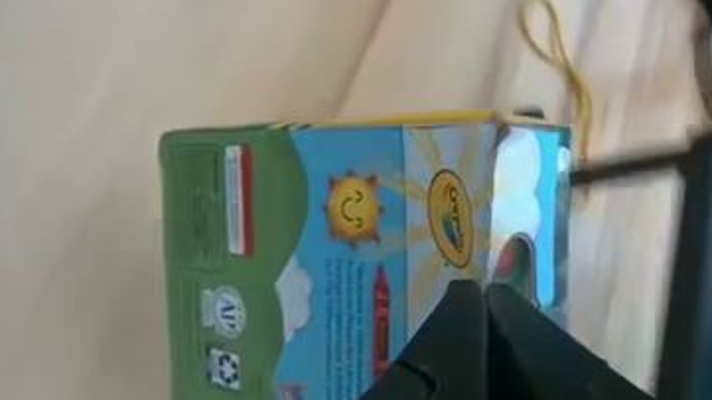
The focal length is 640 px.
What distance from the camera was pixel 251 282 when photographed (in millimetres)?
153

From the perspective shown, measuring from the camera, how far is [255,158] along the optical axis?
150 mm

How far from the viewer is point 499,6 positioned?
1.182 feet

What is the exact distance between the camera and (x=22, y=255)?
199mm

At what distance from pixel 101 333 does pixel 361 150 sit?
12.3 cm

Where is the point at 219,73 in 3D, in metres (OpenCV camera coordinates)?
(-0.050, -0.047, 0.245)

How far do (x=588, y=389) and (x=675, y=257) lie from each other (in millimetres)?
146

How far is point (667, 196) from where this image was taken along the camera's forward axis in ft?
1.523

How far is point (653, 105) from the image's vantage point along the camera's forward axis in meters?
0.468

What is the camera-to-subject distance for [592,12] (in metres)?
0.427

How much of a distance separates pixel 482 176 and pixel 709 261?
0.370 feet

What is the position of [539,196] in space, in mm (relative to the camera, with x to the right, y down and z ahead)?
(38, -1, 129)

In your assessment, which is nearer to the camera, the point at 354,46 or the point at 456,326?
the point at 456,326

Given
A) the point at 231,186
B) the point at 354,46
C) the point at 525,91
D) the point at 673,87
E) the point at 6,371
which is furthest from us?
the point at 673,87

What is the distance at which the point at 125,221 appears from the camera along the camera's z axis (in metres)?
0.218

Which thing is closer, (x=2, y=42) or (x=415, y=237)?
(x=415, y=237)

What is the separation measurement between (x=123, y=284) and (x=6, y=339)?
35 millimetres

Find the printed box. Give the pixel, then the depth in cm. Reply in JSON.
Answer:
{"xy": [365, 274], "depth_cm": 13.2}
